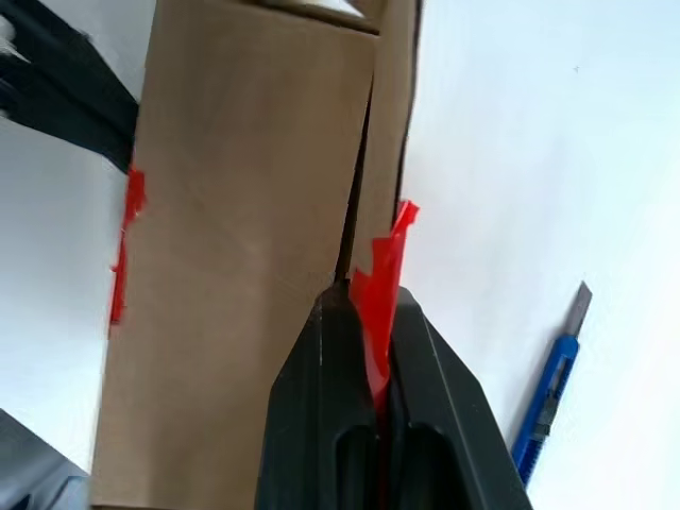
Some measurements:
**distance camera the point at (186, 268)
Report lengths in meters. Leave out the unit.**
0.108

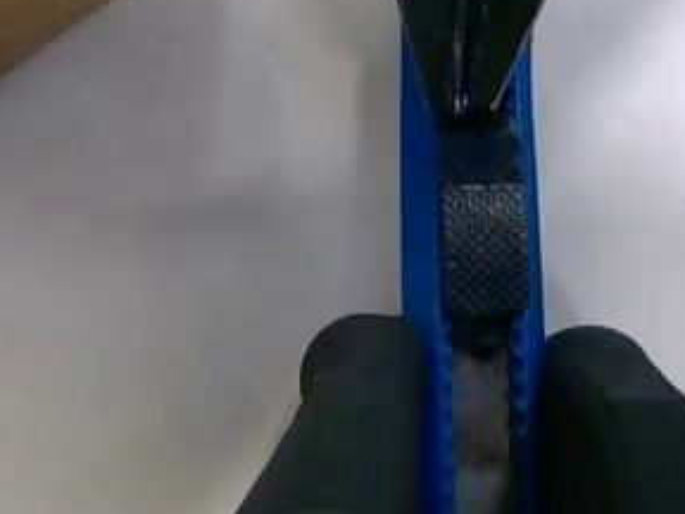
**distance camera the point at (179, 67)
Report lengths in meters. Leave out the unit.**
0.129

